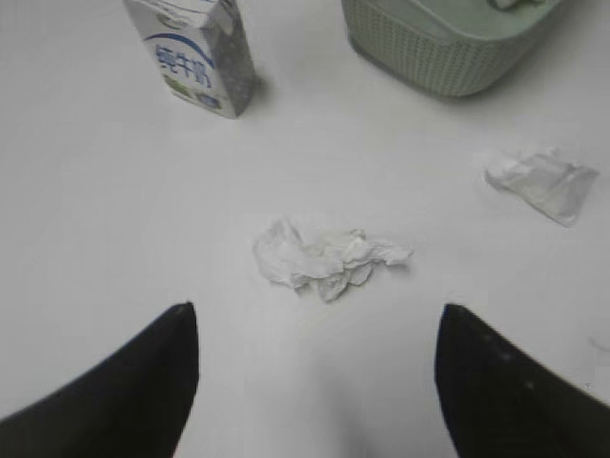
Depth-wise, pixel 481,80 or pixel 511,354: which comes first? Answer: pixel 511,354
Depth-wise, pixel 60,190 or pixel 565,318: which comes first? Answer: pixel 565,318
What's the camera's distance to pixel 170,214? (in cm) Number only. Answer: 33.9
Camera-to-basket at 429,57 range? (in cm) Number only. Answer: 31.2
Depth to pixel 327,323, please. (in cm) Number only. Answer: 30.4
